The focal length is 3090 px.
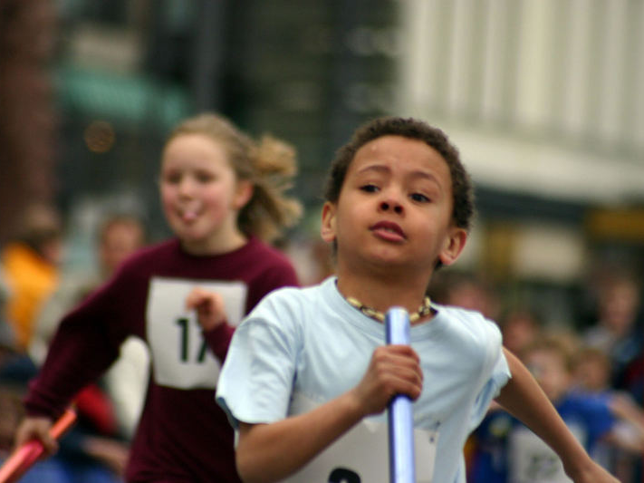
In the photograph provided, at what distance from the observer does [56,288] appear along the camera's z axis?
16324 millimetres

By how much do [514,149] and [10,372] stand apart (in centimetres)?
6366

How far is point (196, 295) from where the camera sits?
8069 mm

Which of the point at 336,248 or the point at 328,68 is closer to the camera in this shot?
the point at 336,248

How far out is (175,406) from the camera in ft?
30.1

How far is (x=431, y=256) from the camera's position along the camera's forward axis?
659 centimetres

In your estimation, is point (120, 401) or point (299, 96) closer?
point (120, 401)

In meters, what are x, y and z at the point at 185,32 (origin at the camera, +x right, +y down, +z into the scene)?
(-2.03, -3.11, 45.84)

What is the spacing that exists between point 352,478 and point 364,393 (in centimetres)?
78

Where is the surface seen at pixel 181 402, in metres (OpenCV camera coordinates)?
(-0.42, 0.48, 9.16)

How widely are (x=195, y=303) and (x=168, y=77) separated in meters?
41.0

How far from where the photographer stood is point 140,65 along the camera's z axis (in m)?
51.2

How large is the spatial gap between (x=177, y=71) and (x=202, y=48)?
19.3 m

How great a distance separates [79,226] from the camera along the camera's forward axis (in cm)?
4508

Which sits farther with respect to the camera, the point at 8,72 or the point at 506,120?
the point at 506,120

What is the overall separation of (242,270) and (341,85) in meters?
39.9

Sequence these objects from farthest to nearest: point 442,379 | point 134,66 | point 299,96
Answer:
point 299,96
point 134,66
point 442,379

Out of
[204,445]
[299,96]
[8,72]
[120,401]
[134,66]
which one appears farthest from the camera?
[299,96]

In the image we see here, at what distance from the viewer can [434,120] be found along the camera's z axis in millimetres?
74321

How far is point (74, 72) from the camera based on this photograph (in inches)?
1919

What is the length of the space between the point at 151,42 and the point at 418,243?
42610 millimetres

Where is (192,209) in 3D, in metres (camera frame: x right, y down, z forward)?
(-0.40, -0.10, 9.65)

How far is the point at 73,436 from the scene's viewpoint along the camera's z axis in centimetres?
1486
